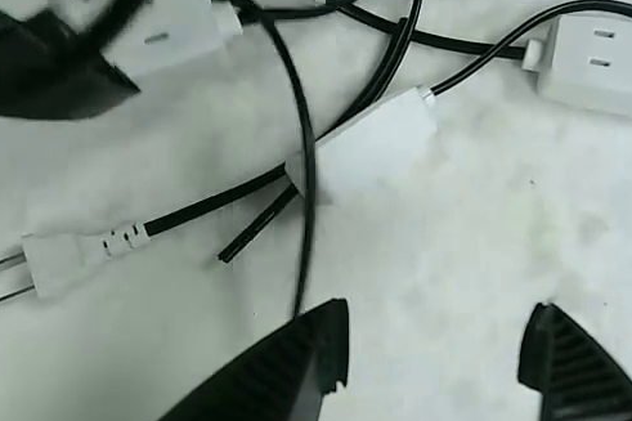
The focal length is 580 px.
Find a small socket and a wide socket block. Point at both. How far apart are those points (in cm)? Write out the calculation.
Small socket: at (371, 140), depth ≈ 19.0 cm
Wide socket block: at (615, 57), depth ≈ 20.7 cm
Offset in the image plane ≈ 9.2 cm
Depth offset = 20.7 - 19.0 = 1.7 cm
Total distance = √(offset in the image plane² + depth offset²) = √(9.2² + 1.7²) = 9.4 cm
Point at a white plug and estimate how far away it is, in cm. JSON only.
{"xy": [62, 261], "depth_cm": 20.2}
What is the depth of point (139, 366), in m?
0.20
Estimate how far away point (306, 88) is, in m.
0.22
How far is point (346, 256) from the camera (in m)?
0.21
